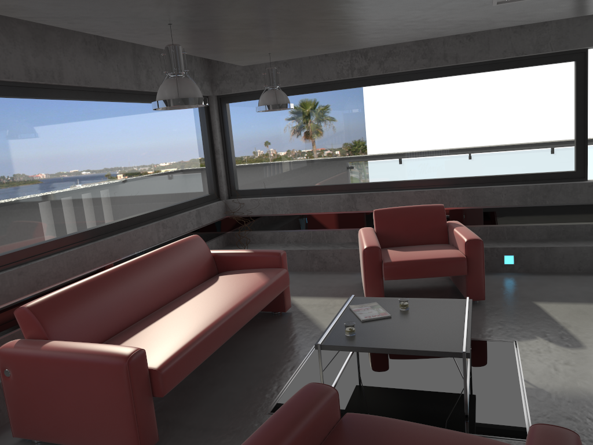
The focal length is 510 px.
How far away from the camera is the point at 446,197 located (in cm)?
646

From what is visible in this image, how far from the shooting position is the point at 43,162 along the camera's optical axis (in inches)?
181

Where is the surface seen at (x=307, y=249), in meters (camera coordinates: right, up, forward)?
(0.15, -0.36, 6.82)

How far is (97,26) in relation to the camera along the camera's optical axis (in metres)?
3.41

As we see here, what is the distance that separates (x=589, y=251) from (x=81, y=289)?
5.20 metres

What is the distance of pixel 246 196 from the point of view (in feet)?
24.7

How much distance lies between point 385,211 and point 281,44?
222 cm

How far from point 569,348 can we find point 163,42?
4.00 meters

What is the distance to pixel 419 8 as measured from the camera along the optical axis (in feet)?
12.4

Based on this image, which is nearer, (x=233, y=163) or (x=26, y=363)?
(x=26, y=363)

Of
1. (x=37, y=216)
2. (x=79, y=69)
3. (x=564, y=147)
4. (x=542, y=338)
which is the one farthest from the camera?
(x=564, y=147)

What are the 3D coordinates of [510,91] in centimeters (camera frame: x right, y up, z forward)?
(257, 157, 617)

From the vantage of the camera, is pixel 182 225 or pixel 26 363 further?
pixel 182 225

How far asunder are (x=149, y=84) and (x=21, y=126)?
180 cm

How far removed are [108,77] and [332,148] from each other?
9.96 ft

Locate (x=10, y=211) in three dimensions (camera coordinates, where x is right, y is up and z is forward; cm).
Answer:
(-238, 9, 427)

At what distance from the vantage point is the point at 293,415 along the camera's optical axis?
2.14 meters

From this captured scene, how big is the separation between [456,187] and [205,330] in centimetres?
410

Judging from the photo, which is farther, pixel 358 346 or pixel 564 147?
pixel 564 147

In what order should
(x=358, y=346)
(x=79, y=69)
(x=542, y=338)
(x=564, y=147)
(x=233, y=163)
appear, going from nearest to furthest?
(x=358, y=346) < (x=542, y=338) < (x=79, y=69) < (x=564, y=147) < (x=233, y=163)

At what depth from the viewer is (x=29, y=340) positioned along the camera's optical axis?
3.30 m

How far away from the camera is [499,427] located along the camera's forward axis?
3.05 metres

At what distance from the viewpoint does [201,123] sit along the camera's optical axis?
7225 mm
